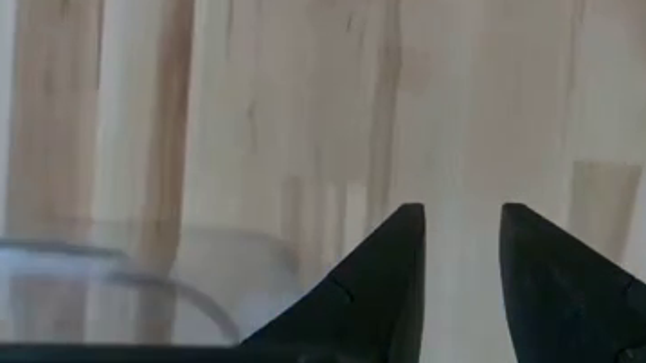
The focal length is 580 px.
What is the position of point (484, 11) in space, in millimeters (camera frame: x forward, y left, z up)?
(255, -74, 78)

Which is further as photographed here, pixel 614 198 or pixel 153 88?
pixel 153 88

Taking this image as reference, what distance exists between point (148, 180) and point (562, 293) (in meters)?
0.25

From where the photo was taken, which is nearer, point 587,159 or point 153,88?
point 587,159

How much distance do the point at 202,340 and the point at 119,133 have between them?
0.352ft

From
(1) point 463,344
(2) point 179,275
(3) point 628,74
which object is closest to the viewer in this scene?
(3) point 628,74

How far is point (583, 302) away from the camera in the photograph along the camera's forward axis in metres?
0.07

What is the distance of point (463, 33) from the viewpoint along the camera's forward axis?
259 millimetres

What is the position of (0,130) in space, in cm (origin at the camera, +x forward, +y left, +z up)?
(30.8, 15.4, 2.6)

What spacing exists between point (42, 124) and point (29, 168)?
22 millimetres

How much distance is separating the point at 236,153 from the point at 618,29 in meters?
0.19

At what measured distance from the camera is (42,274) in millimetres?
313

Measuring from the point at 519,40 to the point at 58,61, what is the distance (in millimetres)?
220

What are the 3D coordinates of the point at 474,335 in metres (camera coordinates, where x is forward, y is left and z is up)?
(0.275, -0.072, -0.073)

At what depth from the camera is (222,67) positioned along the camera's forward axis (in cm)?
28.3

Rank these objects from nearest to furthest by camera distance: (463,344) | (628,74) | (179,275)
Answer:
(628,74) < (463,344) < (179,275)

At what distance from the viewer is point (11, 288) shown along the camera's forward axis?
1.040ft

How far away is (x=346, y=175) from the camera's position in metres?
0.28

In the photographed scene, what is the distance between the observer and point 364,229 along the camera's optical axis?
10.98 inches

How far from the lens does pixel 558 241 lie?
86mm

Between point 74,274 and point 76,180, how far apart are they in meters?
0.05

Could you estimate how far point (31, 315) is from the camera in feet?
1.04

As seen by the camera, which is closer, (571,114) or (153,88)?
(571,114)
